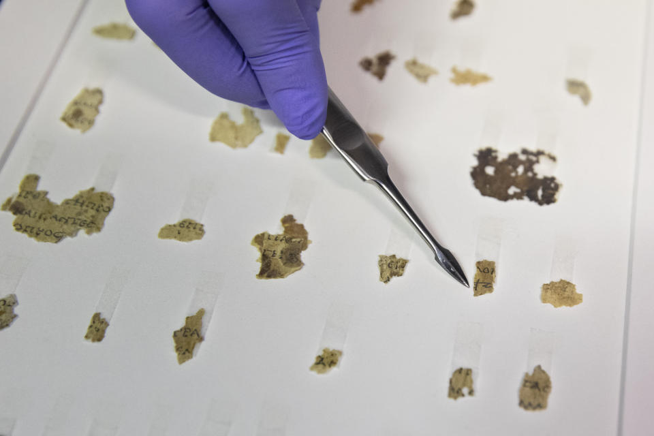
Depth estimate for the translucent adhesive strip located at (x=467, y=349), please. Tell me briefly. Looks like 10 inches.
Say whether the metal tweezers is located less than 5 inches from the camera that shot this. True or false? False
What depth does the camera see the parchment fragment located at (x=514, y=176) at? Tell me briefly. Maybe 11 inches.
